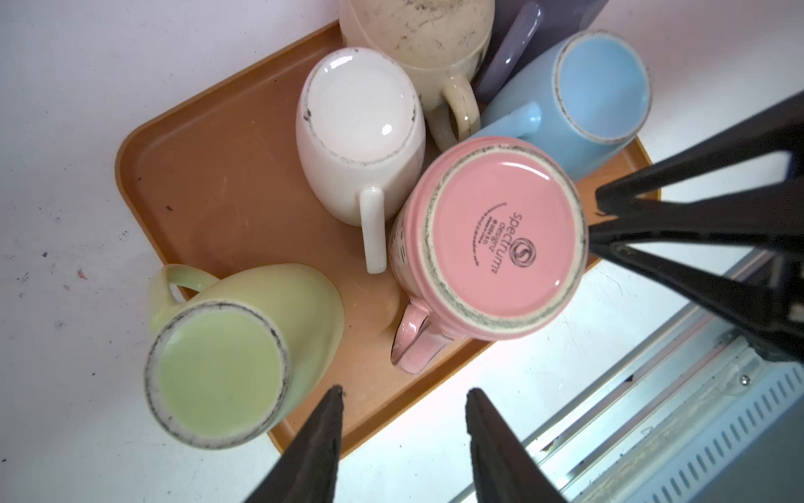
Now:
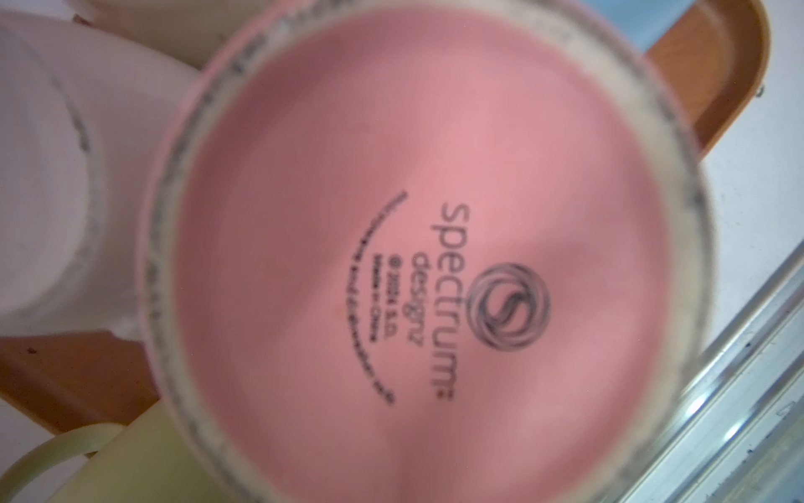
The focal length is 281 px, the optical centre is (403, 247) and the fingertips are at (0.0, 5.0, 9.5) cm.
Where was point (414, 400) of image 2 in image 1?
[484, 268]
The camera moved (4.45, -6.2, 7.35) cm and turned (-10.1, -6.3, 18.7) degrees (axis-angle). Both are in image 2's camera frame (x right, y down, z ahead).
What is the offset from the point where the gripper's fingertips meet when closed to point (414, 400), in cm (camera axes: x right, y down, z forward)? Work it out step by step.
Same point in image 1: (484, 268)
Lens distortion: small
Without the rotation = (484, 268) rotated by (10.1, 6.3, -18.7) degrees = (514, 185)
Parallax in y = 185 - 400 = -215 px
Pixels from centre = 185 - 247 = -62 px
Depth = (focal length * move down - pixels from centre * move ahead) / parallax = (281 * (-6.2) - (-62) * 7.35) / (-215) = (-1742.2 - (-455.7)) / (-215) = -1286.5 / (-215) = 6.0 cm
Right of the camera: about 0.2 cm
Down from the camera: about 3.0 cm
From the fingertips = (right, down, depth) - fingertips = (0.2, 3.0, 6.0) - (0.0, 5.0, 9.5) = (0.2, -2.0, -3.5) cm
Between the fingers? no
